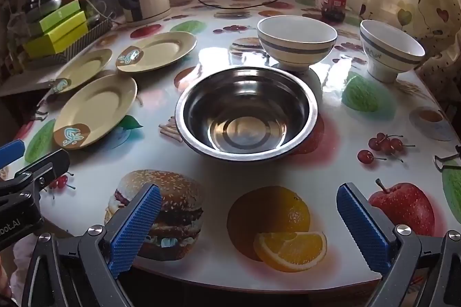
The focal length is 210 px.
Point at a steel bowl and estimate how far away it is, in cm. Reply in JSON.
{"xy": [239, 112], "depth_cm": 23.1}
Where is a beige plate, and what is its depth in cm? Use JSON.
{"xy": [158, 50], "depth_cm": 34.0}
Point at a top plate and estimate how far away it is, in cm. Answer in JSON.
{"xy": [88, 64], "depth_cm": 33.9}
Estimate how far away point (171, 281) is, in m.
0.126
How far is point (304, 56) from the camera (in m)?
0.240
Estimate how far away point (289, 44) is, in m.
0.230
